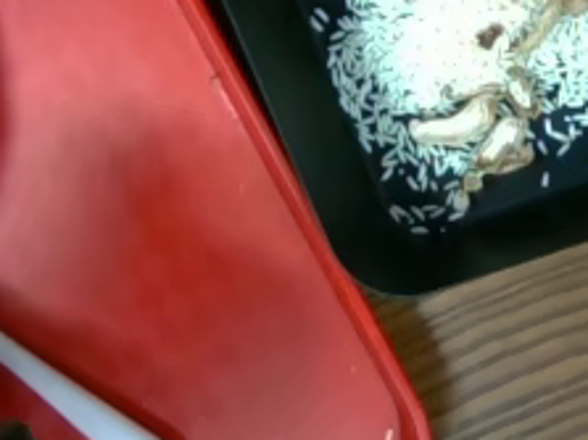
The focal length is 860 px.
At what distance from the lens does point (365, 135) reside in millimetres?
316

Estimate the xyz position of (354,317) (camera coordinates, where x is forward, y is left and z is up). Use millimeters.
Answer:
(336, -25, -37)

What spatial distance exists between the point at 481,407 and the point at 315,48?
15.1 centimetres

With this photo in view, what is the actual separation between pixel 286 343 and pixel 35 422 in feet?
0.416

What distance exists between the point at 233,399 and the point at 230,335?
0.028 meters

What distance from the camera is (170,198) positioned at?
352 mm

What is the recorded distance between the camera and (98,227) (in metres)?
0.367

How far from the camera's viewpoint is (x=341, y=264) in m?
0.296

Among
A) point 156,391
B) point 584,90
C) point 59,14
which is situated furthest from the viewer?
point 156,391

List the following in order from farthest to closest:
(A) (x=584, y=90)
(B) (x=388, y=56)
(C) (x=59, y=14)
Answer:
1. (C) (x=59, y=14)
2. (B) (x=388, y=56)
3. (A) (x=584, y=90)

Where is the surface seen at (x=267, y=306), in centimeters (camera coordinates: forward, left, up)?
(35.0, 0.9, -3.4)

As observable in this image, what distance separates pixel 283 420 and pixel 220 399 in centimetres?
2.8

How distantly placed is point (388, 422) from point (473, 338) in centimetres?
5.1

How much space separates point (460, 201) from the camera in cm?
31.0

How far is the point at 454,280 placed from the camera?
11.51 inches

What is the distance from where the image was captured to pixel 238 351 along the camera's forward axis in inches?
14.19

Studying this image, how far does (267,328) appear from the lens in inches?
13.88

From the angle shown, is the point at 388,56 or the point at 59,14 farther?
the point at 59,14

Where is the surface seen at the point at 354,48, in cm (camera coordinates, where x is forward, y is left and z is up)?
(30.7, -2.2, 6.2)

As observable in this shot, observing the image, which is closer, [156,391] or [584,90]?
[584,90]

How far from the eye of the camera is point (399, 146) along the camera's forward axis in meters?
0.312

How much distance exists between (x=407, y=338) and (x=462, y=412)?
3.6 centimetres

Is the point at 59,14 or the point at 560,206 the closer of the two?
the point at 560,206
